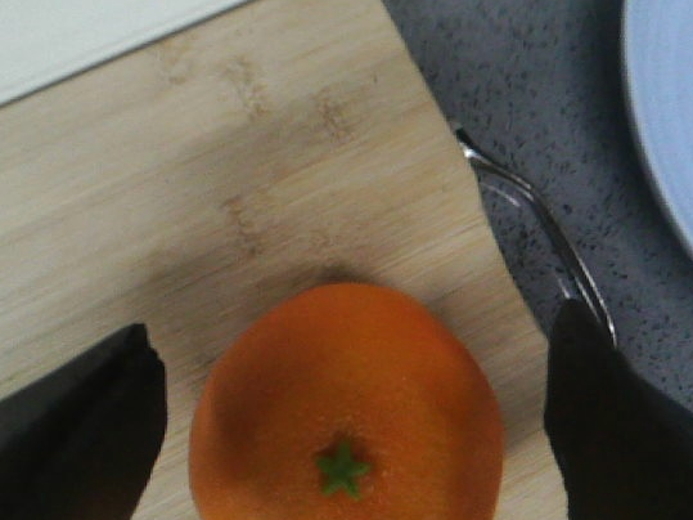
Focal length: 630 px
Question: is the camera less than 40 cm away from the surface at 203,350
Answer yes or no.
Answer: yes

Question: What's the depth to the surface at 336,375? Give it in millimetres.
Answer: 131 mm

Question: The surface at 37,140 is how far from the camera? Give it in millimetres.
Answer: 183 mm

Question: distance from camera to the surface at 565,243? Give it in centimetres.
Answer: 20.3 cm

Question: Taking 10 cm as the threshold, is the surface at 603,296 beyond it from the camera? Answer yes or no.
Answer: yes

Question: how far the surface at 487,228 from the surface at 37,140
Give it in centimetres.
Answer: 13.3 cm

